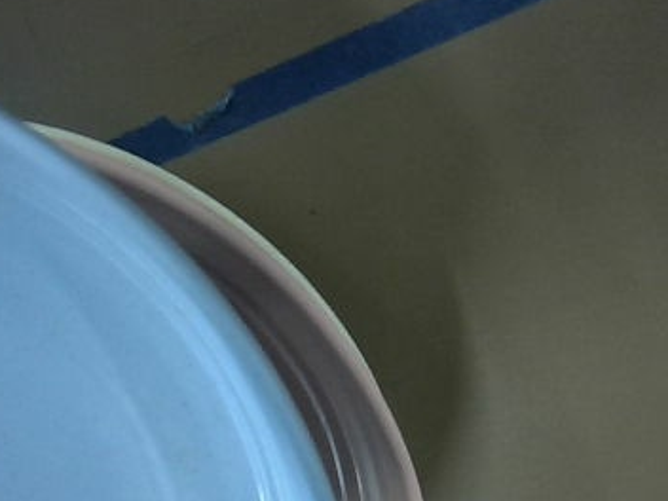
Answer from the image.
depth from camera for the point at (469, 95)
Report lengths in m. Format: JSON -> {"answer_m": 0.200}
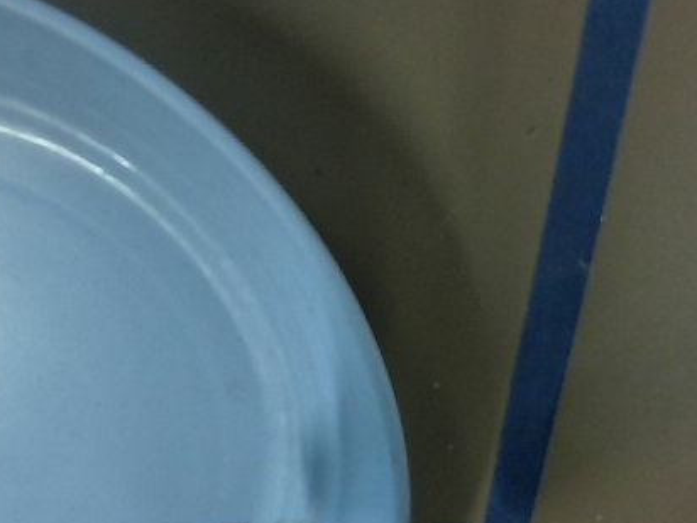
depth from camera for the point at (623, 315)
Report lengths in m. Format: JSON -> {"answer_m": 0.155}
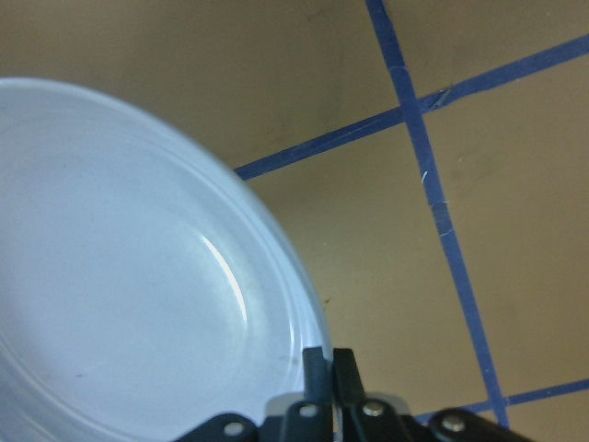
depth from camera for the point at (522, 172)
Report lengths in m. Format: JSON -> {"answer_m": 0.260}
